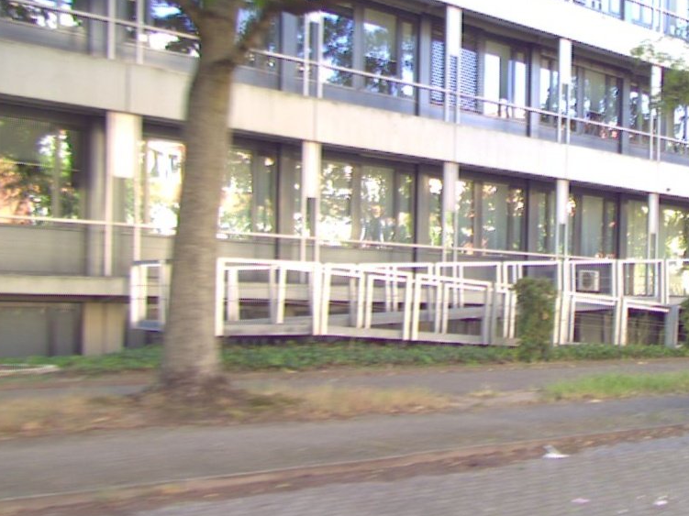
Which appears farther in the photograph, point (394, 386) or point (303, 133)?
point (303, 133)

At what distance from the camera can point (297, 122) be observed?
1915cm

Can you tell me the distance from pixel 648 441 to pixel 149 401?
15.8 ft

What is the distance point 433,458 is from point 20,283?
10678mm

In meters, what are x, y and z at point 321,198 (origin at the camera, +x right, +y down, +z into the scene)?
(-0.46, -1.28, 20.96)

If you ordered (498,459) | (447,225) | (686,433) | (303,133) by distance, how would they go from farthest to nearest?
(447,225) → (303,133) → (686,433) → (498,459)

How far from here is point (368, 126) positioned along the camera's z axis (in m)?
20.0

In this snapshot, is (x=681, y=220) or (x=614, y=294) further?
(x=681, y=220)

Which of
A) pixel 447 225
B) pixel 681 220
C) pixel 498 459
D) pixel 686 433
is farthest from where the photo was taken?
pixel 681 220

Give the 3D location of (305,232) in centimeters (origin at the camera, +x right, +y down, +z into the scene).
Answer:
(-81, -54, 2056)

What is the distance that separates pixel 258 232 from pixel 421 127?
468 centimetres

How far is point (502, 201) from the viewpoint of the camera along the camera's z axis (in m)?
24.0

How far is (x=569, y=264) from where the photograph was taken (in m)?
22.7

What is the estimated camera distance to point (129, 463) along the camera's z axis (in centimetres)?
691

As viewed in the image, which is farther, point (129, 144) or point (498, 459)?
point (129, 144)

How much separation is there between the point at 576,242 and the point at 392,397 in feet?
54.6

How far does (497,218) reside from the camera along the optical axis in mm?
23708

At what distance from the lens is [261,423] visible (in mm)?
8701

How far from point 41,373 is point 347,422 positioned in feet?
16.6

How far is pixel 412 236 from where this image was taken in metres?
22.3

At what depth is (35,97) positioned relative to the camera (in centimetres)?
1658

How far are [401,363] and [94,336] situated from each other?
6425 millimetres

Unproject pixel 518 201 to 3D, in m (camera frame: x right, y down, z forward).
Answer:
(4.69, -1.47, 24.15)
